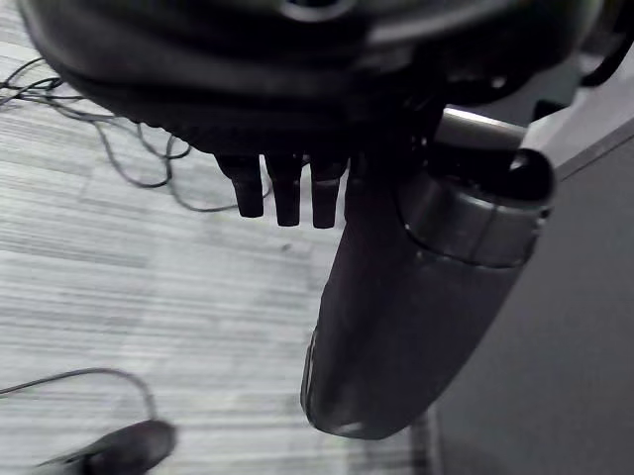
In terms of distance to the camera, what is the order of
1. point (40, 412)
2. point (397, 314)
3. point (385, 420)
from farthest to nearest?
1. point (40, 412)
2. point (385, 420)
3. point (397, 314)

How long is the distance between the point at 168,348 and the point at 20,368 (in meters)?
0.204

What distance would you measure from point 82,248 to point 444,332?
68.2 centimetres

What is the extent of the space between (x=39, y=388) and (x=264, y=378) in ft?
1.130

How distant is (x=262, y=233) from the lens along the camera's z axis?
71.1 cm

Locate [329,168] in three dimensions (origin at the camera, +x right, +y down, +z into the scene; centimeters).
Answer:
(-0.1, -3.2, 11.6)

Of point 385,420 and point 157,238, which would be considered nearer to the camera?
point 385,420

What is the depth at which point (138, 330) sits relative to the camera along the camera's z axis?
534mm

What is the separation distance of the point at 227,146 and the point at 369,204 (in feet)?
0.125

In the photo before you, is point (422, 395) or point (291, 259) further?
point (291, 259)

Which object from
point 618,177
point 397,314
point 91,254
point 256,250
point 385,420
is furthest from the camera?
point 256,250

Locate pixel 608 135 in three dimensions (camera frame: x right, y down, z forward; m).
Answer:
(0.231, -0.097, 0.248)

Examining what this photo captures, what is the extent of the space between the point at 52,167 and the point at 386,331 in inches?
30.92

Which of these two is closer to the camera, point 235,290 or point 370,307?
point 370,307

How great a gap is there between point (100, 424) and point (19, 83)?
28.61 inches

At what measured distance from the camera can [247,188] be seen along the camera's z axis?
0.133 m

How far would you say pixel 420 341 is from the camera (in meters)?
0.068

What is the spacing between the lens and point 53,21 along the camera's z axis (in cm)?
4.1

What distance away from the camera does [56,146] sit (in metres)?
0.608

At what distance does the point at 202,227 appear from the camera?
65.8cm

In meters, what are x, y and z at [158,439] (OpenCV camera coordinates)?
(-0.276, 0.300, 0.480)

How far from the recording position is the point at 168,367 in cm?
52.9

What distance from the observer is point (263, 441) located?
0.538 meters
